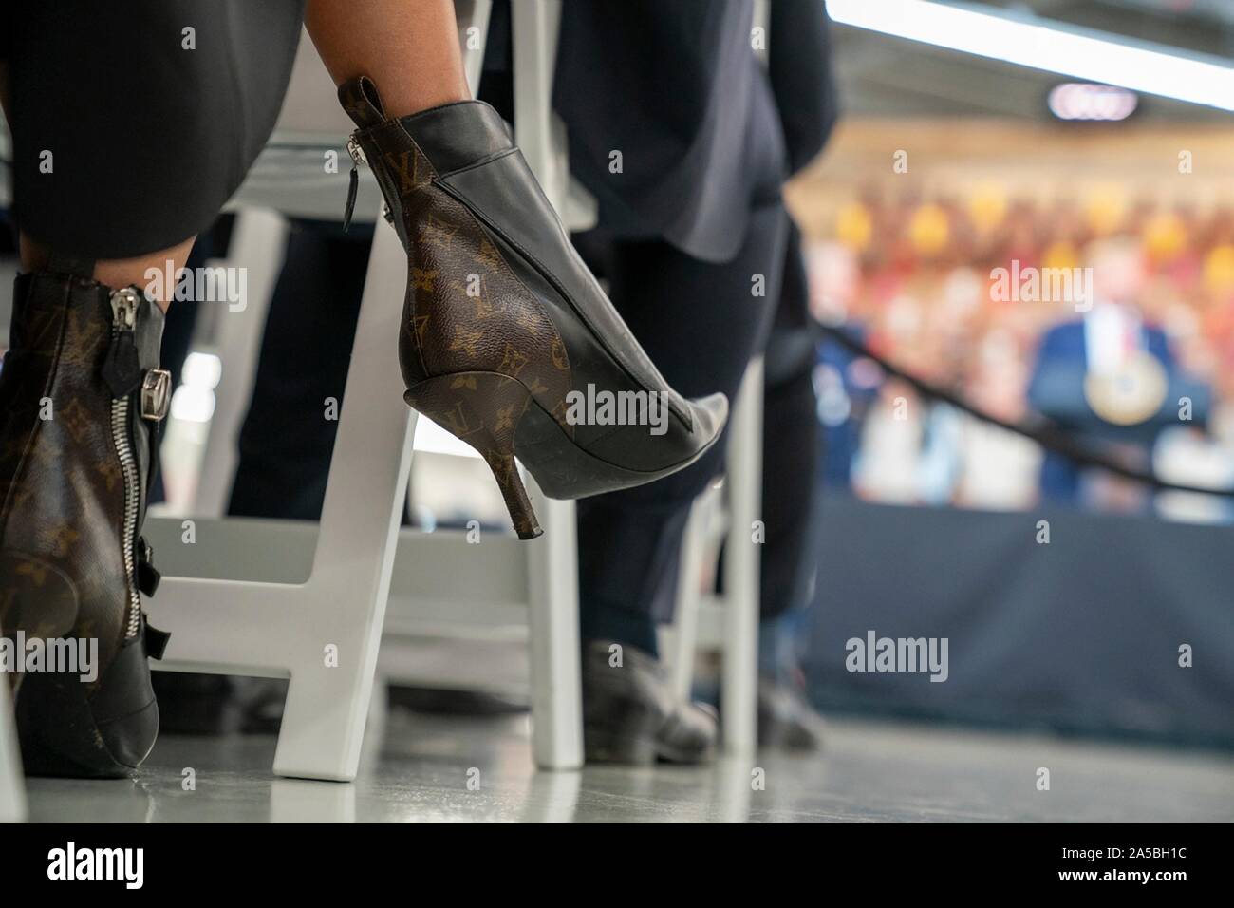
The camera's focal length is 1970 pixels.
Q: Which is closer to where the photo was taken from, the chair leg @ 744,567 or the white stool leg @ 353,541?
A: the white stool leg
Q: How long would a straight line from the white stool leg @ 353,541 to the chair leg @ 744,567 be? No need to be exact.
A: roughly 0.7 m
